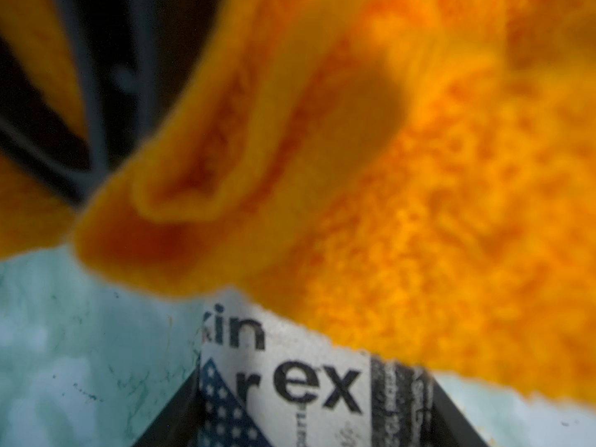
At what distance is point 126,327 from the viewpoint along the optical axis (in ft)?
0.416

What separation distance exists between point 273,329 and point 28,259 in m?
0.126

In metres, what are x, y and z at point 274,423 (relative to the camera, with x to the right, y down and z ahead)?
(-0.006, 0.048, 0.074)

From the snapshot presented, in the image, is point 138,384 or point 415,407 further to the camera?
point 138,384

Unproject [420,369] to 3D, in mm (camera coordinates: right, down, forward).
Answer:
(31, 34, 72)

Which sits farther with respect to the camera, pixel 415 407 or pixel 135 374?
pixel 135 374

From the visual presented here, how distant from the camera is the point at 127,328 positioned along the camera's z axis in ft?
0.416

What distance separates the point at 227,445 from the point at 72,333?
9.8 cm

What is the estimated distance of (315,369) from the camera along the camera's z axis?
0.237ft

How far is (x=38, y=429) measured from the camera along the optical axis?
0.452ft

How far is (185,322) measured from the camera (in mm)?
123

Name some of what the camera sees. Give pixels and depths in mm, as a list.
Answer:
- printed case [281,388]: 74 mm

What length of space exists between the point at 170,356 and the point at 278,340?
0.257ft

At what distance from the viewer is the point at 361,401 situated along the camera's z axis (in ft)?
0.237

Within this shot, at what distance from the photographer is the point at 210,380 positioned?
7.7 centimetres

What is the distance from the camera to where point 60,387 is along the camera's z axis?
134mm

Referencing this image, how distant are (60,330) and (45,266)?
2.8 centimetres
